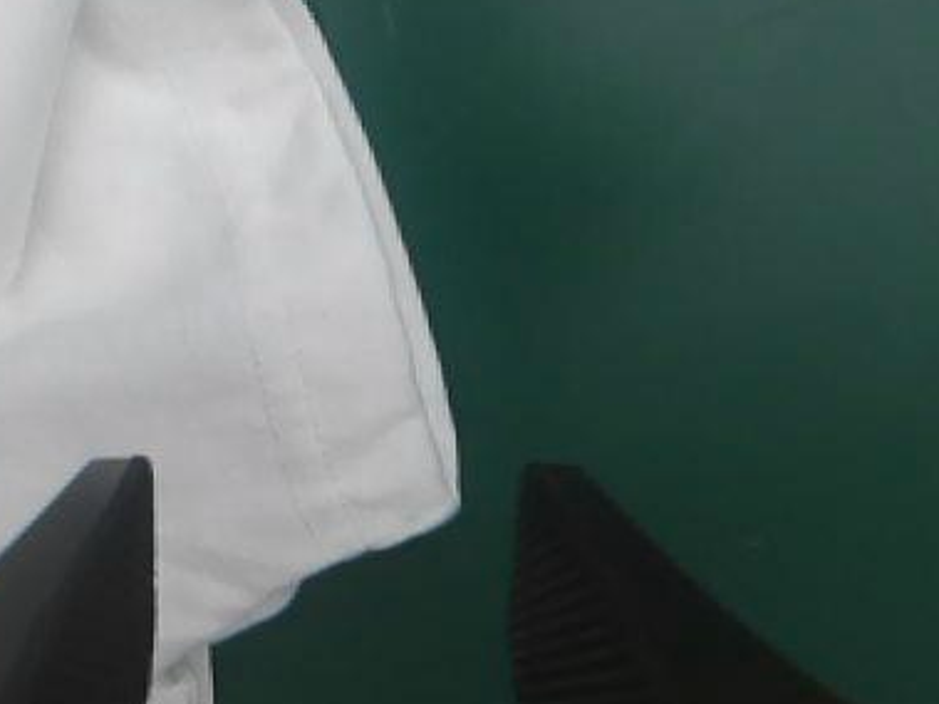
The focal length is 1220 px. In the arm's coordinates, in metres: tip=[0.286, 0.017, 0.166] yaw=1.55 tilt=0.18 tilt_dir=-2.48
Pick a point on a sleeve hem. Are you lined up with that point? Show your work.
Sleeve hem: at (348, 333)
Going straight down, the gripper lands at: (375, 354)
Gap right in the image ≈ -0.005 m
Gap up in the image ≈ 0.003 m
Image right, in the arm's axes = (cos(yaw), sin(yaw)) = (cos(1.55), sin(1.55)) = (0.021, 1.000)
Image up, in the arm's axes = (-sin(yaw), cos(yaw)) = (-1.000, 0.021)
Move = gap right · image right + gap up · image up = -0.005 · (0.021, 1.000) + 0.003 · (-1.000, 0.021) = (-0.003, -0.005) m
Goal = tip + move = (0.286, 0.017) + (-0.003, -0.005) = (0.283, 0.012) m
Distance to move = √((-0.003)² + (-0.005)²) = 0.006 m
Lined up (within 0.02 m)? 0.006 < 0.02, so yes
